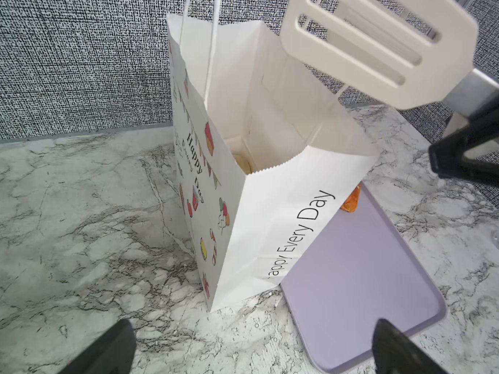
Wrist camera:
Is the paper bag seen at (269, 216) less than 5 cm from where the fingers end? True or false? false
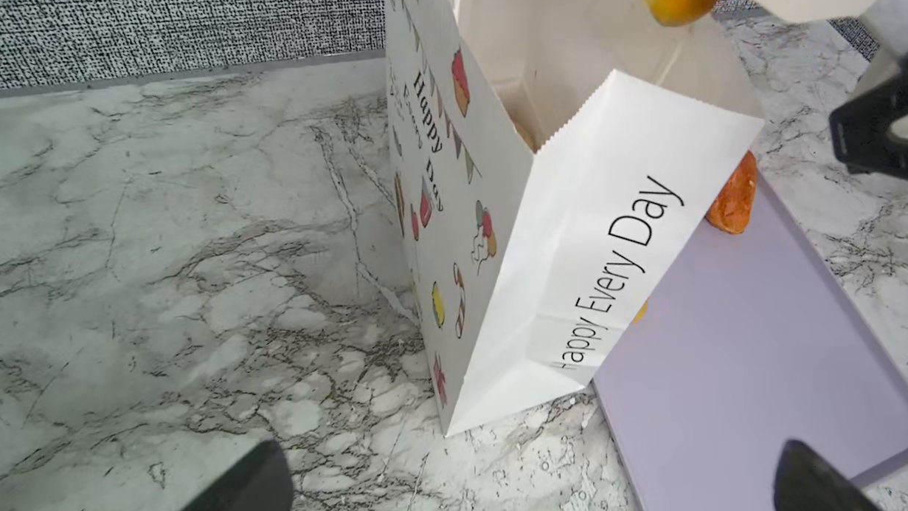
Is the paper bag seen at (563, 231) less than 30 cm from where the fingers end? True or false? true
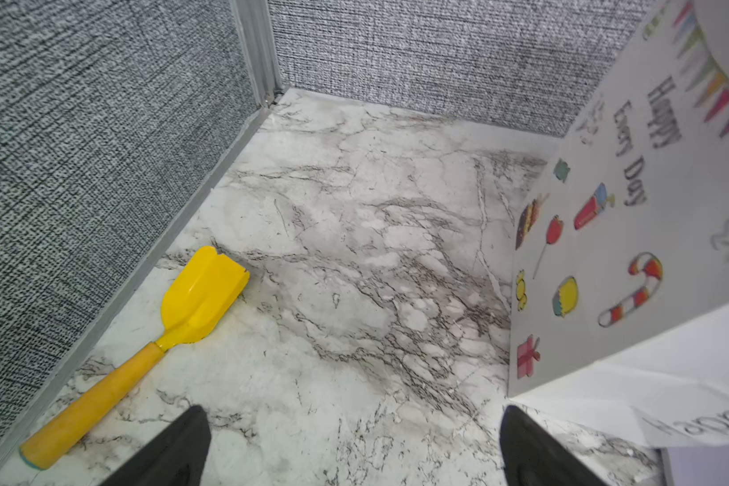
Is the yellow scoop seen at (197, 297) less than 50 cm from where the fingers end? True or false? true
